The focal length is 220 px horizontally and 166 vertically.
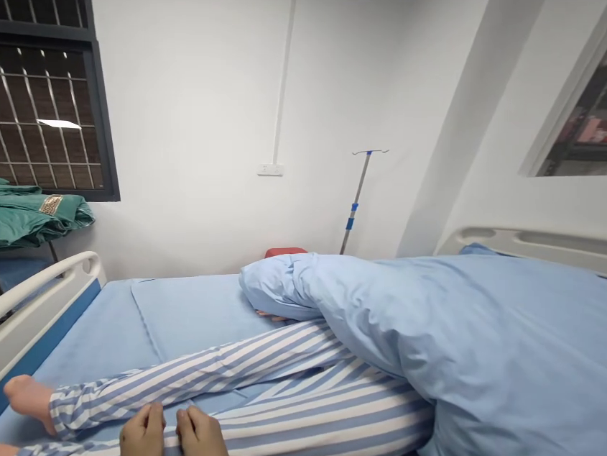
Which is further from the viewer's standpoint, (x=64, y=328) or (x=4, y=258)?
(x=4, y=258)

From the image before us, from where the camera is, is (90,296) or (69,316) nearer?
(69,316)

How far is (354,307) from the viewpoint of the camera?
1.881 ft

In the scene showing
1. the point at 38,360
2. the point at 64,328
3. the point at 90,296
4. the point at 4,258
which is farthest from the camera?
the point at 4,258

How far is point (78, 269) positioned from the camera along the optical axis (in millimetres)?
592

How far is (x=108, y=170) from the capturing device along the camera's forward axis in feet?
3.429

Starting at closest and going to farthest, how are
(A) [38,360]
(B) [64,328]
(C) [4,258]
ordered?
(A) [38,360]
(B) [64,328]
(C) [4,258]

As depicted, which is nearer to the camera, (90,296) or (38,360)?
(38,360)

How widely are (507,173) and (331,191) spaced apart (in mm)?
865

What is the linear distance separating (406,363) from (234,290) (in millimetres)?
674

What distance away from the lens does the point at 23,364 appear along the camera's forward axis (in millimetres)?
322

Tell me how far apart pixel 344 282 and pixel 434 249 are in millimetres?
1523

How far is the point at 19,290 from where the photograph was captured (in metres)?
0.335

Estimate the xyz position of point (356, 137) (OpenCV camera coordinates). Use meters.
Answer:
(0.265, -0.680, 1.506)

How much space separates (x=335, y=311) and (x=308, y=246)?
149.9 centimetres

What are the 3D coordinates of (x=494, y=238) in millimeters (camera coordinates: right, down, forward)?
(999, 91, 1718)

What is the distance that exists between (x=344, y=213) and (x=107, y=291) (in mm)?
1583

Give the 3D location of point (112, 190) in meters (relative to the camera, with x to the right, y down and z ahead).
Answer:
(-1.162, -0.327, 1.108)

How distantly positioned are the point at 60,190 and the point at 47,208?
551 millimetres

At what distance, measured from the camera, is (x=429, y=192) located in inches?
66.52

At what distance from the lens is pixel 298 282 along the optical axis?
716mm

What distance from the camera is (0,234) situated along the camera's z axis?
50.1 centimetres

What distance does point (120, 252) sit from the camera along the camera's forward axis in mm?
1341
